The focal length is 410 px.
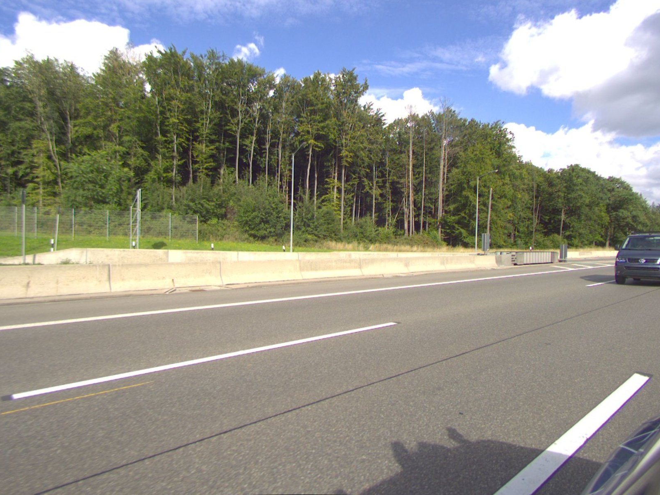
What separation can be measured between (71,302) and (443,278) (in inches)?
544

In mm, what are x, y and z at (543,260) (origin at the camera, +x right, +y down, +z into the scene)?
(16167, 898, 32243)

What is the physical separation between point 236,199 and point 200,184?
16.7 feet

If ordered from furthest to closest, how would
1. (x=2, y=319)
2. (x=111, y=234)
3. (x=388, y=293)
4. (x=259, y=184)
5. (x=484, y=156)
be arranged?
1. (x=484, y=156)
2. (x=259, y=184)
3. (x=111, y=234)
4. (x=388, y=293)
5. (x=2, y=319)

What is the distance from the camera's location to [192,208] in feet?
148

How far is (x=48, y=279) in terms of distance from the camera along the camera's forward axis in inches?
397

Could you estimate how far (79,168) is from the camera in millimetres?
39849

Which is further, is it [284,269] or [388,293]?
[284,269]

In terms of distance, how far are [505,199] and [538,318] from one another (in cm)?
7061

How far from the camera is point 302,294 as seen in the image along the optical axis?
38.8ft

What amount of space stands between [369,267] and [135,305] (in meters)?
11.5

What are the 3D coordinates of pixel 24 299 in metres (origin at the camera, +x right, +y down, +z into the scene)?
(-7.18, 1.18, 9.18)

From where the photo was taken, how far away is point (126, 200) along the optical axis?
1628 inches

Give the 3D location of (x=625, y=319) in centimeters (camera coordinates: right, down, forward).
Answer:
(596, 139, 872)

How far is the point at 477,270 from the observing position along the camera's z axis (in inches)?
906

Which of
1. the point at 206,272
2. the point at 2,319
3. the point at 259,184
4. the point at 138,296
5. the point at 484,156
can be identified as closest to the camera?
the point at 2,319

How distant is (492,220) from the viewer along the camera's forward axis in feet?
252

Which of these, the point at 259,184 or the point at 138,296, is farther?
the point at 259,184

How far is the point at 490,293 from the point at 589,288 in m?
4.57

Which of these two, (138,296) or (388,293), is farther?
(388,293)

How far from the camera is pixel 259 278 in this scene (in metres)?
14.5

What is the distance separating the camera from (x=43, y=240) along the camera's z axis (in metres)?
30.0

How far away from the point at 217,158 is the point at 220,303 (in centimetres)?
6645
